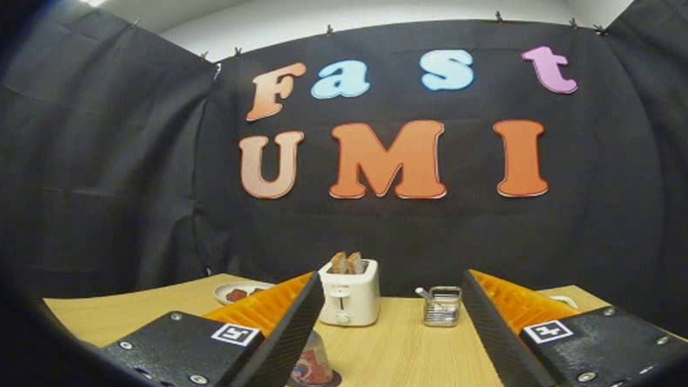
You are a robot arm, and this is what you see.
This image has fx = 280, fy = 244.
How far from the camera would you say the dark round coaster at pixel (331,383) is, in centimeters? 36.4 cm
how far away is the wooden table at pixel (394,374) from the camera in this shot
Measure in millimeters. 389 mm
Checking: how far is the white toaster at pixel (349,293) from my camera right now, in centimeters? 56.2 cm
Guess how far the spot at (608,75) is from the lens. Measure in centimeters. 60.4 cm
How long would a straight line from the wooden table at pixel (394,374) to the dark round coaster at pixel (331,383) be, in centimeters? 10.9 cm
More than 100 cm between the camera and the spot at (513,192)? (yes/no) no
